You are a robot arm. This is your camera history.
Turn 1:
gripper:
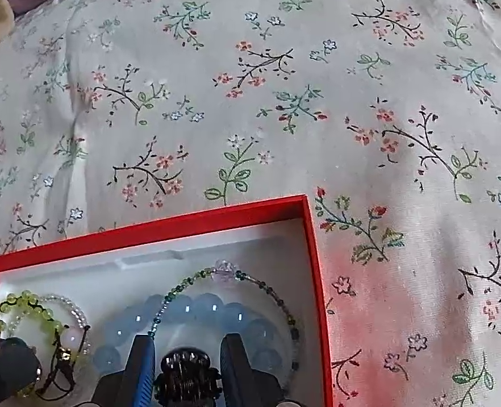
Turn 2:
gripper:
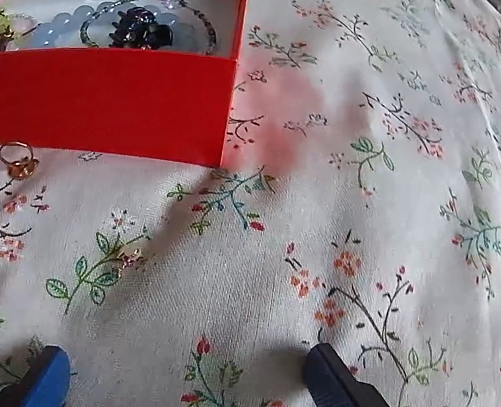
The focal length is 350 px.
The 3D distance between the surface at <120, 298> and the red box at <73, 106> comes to 7.7 centimeters.
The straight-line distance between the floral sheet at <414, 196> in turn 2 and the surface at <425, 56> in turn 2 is 15.1 centimeters.
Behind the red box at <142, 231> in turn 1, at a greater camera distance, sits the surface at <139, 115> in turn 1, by 10.5 centimeters.
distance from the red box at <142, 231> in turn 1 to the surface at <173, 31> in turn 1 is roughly 18.9 centimeters
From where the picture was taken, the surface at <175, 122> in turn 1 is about 23.3 centimeters away.
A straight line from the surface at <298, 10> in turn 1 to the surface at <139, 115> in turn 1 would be 14.9 centimeters long.
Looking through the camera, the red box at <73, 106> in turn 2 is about 12.2 centimeters away.
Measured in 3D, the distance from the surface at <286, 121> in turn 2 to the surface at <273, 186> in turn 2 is 4.7 centimeters.
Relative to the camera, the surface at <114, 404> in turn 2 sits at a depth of 9.3 centimeters.
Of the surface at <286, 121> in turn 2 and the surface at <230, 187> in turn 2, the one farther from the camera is the surface at <286, 121> in turn 2.
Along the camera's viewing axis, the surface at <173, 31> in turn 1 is 25.4 centimeters out.
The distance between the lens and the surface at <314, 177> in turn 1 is 19.1 centimeters.
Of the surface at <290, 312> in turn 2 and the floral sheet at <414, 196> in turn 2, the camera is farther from the floral sheet at <414, 196> in turn 2.
